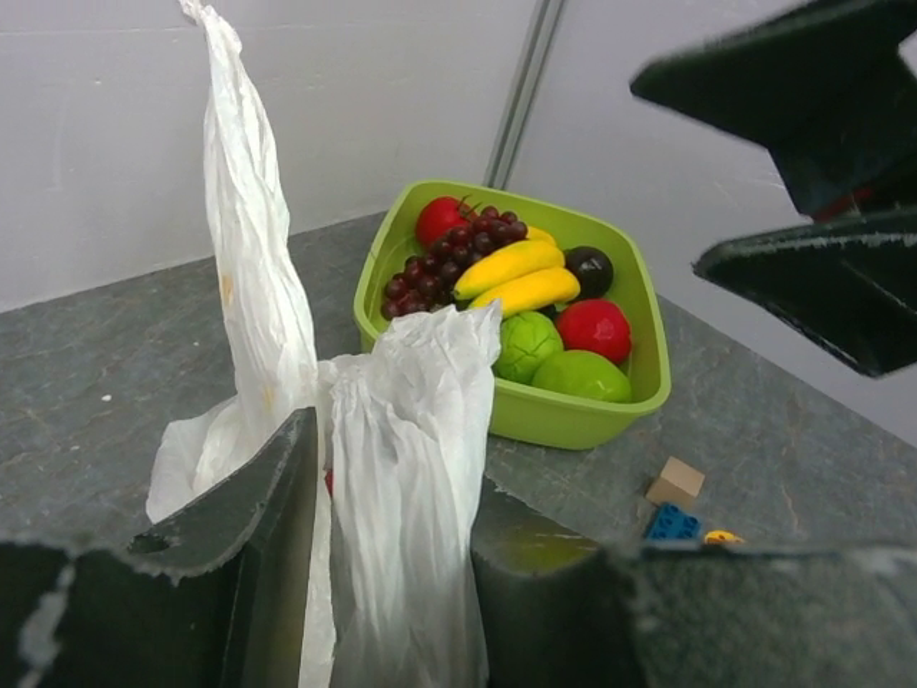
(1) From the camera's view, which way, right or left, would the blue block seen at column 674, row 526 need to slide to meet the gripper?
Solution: Left.
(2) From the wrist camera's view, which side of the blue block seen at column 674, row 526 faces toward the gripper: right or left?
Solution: Left.
